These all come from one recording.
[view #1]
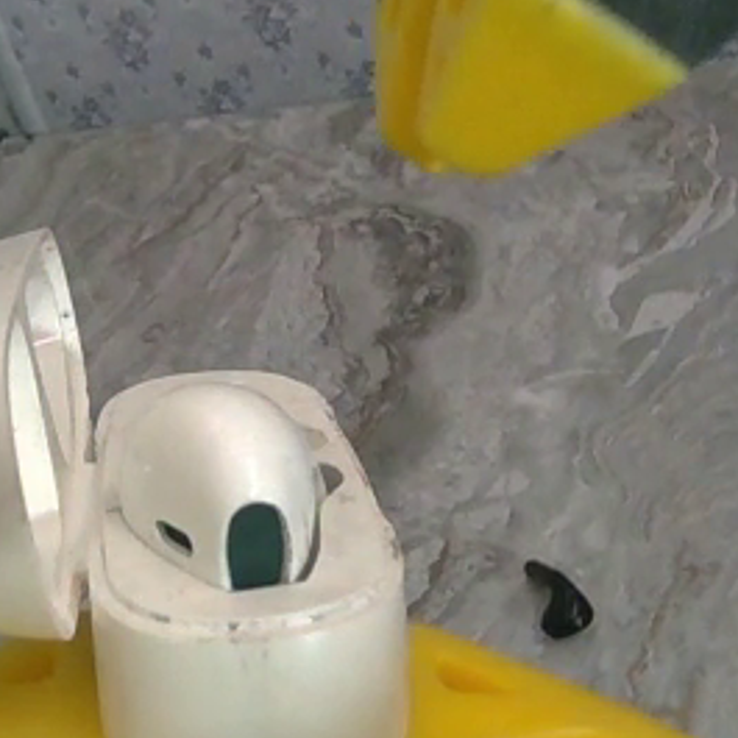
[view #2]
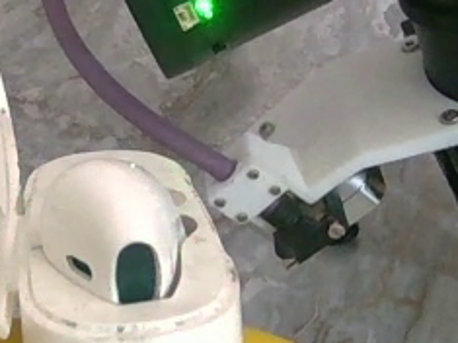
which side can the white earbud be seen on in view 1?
left
